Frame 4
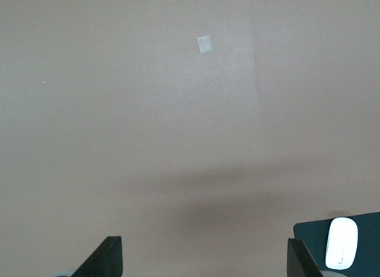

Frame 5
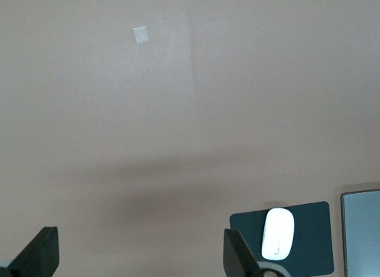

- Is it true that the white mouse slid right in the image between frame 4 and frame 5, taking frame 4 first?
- No.
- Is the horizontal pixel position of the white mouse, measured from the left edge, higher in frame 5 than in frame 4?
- No.
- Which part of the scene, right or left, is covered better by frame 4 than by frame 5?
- Left.
